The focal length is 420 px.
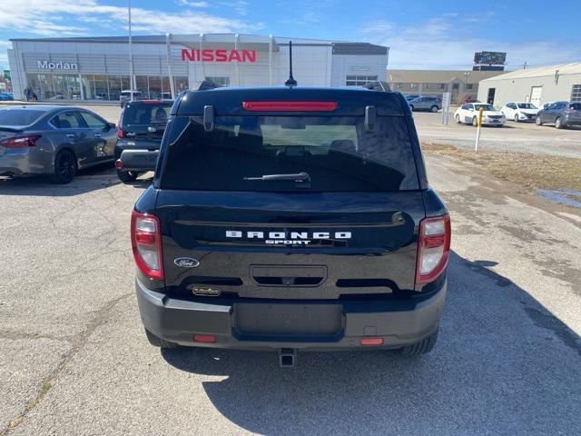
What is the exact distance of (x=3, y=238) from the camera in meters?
5.73

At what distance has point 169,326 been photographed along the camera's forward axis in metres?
2.44

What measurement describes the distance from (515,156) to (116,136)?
42.7 feet

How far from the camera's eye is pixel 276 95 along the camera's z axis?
8.36 ft

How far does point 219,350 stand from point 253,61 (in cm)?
3846

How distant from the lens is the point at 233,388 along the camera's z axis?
9.20 ft

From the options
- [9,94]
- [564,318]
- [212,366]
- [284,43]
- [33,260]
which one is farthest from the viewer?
[9,94]

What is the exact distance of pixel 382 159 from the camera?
2465 millimetres

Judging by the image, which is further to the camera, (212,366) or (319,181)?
(212,366)

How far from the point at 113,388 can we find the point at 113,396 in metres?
0.09

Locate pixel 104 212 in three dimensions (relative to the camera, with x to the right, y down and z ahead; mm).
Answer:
(-3172, -101, 7098)

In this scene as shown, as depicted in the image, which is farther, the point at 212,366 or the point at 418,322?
the point at 212,366

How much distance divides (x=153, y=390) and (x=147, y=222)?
1.16m

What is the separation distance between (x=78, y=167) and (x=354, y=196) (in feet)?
29.5

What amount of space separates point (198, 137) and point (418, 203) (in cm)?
135

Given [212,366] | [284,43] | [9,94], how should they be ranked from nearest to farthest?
[212,366]
[284,43]
[9,94]

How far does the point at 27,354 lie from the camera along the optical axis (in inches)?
123

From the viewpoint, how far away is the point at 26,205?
7410 mm

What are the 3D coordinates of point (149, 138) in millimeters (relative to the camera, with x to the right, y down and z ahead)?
(-3146, -1770, 9258)

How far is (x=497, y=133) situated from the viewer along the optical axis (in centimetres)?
2511

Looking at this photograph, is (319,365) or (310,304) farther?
(319,365)

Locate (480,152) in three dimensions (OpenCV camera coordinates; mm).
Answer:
(7217, -2498, 15766)

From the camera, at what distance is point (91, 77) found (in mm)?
50531
